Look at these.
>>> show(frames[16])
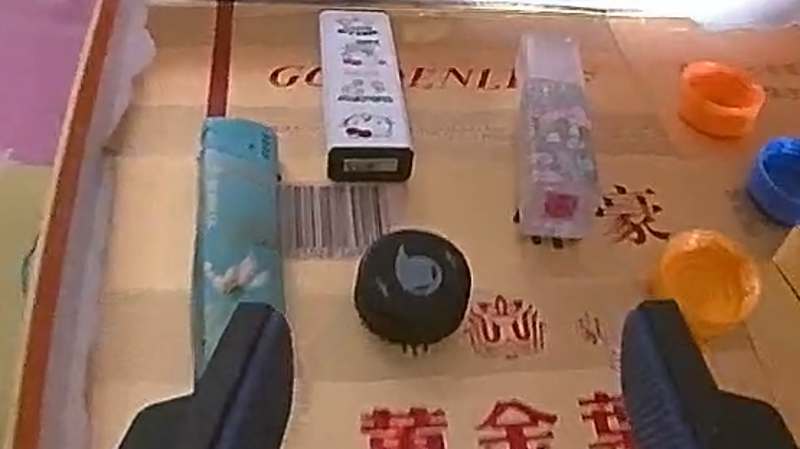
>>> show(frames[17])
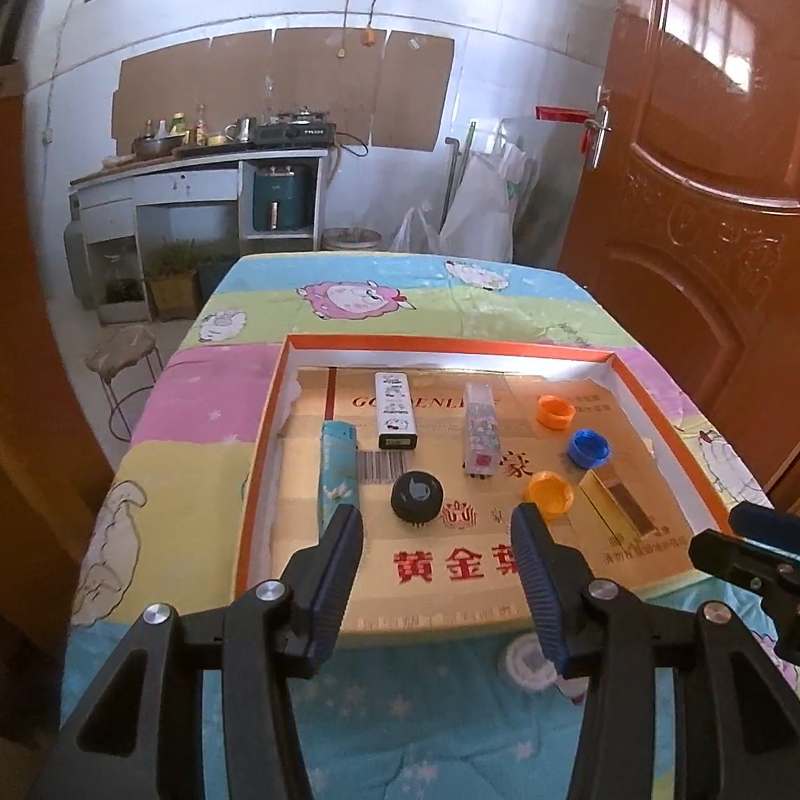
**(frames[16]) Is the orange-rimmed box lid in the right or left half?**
left

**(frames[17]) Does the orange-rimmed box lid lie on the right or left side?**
left

